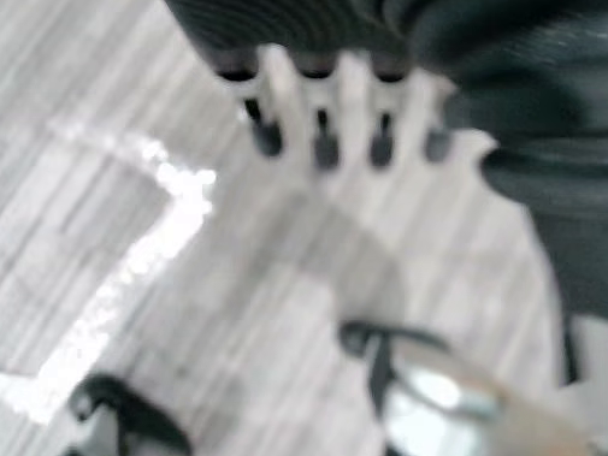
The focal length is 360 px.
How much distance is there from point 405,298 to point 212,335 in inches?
11.60

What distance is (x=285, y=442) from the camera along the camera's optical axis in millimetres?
535

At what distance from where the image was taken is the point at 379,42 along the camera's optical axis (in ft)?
0.275

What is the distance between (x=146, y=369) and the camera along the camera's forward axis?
1.751 feet

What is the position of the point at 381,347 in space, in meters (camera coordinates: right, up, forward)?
(0.059, -0.091, 0.270)

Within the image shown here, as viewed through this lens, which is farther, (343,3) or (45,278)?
(45,278)

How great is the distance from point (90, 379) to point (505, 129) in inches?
24.19

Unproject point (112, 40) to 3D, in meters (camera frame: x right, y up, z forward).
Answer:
(-0.282, 0.279, 0.576)

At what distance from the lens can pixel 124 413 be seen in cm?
51.5

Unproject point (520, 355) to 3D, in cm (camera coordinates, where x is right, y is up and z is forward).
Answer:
(35.4, -20.9, 56.0)

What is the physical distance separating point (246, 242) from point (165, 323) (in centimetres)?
16.0

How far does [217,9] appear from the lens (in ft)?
0.260

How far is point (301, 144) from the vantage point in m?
0.562

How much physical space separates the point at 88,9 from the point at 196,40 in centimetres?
62.9

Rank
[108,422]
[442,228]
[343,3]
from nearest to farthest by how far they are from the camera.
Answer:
[343,3], [108,422], [442,228]

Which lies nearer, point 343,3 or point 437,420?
point 343,3

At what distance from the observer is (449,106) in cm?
7.1

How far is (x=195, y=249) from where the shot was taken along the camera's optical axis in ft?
1.799

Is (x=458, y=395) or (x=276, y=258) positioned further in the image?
(x=276, y=258)

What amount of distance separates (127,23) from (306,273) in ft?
1.518

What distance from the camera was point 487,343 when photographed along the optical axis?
557 mm

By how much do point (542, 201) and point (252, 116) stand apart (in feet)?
0.362

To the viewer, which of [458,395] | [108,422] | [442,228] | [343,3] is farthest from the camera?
[442,228]
